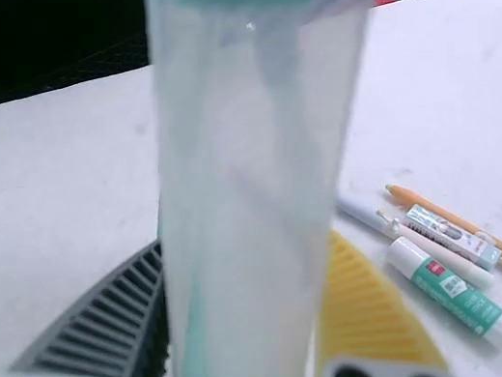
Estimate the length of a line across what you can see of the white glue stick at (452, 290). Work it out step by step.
Actual size: about 1.8 cm
Opposite edges: (442, 304), (461, 279)
Apparent size = sqrt((461 - 442)^2 + (304 - 279)^2) = 31 px
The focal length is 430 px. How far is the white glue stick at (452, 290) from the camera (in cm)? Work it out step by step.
Distance = focal length * actual size / apparent size = 430 * 1.8 / 31 = 25.0 cm
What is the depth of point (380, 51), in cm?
48.7
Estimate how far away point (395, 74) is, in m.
0.452
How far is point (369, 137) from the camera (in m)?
0.382
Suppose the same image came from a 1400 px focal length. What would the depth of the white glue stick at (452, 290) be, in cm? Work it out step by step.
Distance = focal length * actual size / apparent size = 1400 * 1.8 / 31 = 81.3 cm
